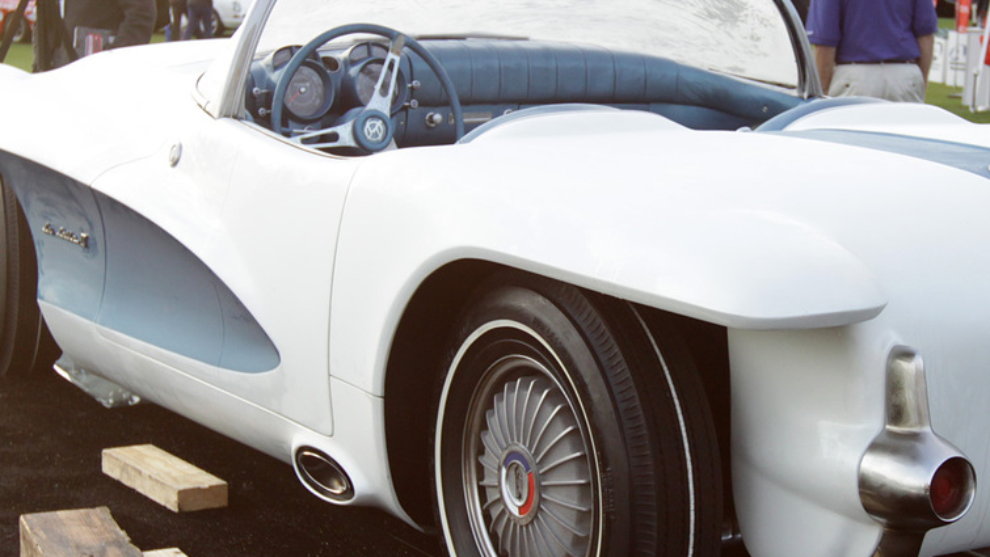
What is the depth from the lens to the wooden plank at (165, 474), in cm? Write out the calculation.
Edge pixels: (105, 448), (223, 507)
Physical span across the line of sight ~ 33.0 cm
Span in pixels = sqrt((223 - 105)**2 + (507 - 448)**2) = 132 px
Focal length ~ 1630 px
Distance = focal length * physical span / span in pixels = 1630 * 33.0 / 132 = 407.5 cm
